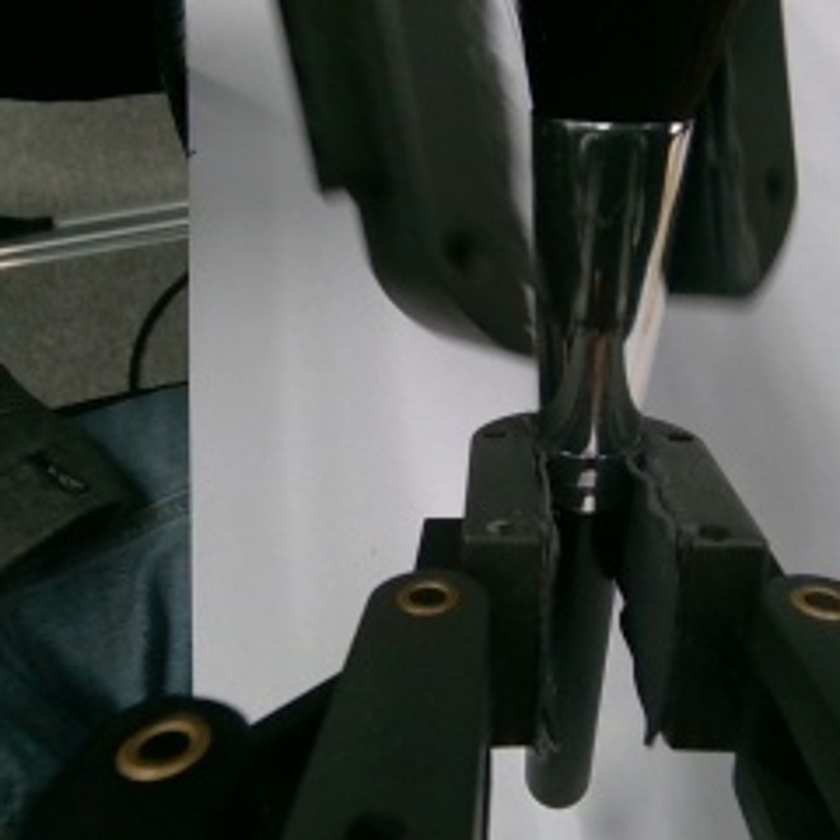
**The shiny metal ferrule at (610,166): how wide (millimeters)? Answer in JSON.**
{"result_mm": 13}

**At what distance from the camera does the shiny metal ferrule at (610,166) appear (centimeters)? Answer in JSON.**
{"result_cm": 6.9}

